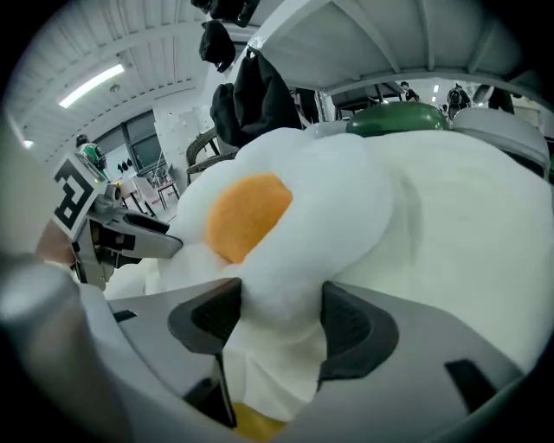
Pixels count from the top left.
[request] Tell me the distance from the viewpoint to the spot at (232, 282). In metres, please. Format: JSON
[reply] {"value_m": 0.08}
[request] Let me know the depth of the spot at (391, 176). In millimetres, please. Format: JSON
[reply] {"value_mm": 100}
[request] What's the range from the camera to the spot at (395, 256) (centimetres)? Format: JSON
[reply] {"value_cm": 8}
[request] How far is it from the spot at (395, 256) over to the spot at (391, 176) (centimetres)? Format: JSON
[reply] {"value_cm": 8}
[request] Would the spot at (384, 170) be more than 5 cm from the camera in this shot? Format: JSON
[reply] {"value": true}
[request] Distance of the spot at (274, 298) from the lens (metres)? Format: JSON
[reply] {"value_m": 0.08}
